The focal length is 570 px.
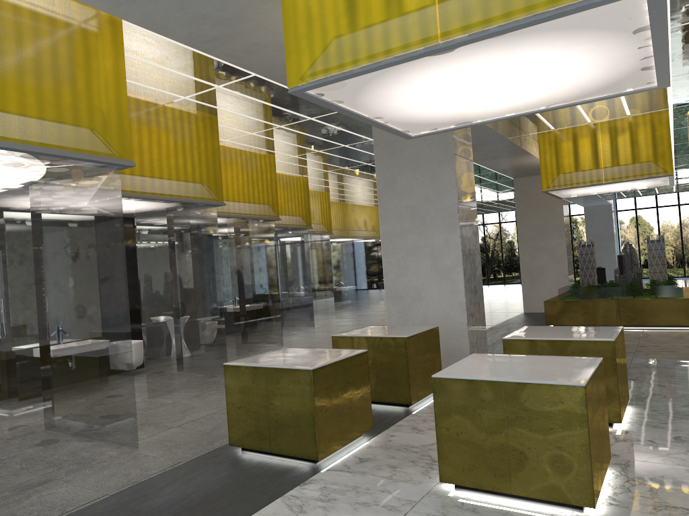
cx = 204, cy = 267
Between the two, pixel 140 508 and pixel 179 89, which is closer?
pixel 140 508

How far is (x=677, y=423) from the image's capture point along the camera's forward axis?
24.1ft

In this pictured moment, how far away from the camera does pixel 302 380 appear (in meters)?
6.63

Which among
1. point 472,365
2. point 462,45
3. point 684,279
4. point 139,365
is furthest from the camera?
point 684,279

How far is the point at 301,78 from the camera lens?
19.2ft

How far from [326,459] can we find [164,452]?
6.93ft

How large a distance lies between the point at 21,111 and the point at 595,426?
6647mm

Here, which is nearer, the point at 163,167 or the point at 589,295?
the point at 163,167

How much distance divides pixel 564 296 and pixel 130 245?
521 inches

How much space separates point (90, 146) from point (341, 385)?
4.35 m

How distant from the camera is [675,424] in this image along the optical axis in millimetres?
7306

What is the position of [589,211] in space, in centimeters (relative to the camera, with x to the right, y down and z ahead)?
(2683, -387, 4003)

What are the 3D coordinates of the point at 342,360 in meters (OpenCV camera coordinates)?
(1.70, 1.17, 7.15)

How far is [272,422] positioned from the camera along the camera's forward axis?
6920 millimetres

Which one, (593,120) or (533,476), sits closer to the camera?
(533,476)

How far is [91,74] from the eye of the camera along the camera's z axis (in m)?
7.43

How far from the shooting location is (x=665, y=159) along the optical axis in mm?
15334

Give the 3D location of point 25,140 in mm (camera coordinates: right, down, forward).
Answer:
(-2062, -1451, 6605)

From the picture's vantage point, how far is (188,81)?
10.6 m

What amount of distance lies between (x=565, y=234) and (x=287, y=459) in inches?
788

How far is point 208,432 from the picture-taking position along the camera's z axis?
8.40 metres

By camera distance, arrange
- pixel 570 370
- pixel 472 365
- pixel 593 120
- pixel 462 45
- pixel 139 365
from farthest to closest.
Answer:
pixel 593 120
pixel 139 365
pixel 472 365
pixel 570 370
pixel 462 45

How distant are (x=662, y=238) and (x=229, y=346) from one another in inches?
544
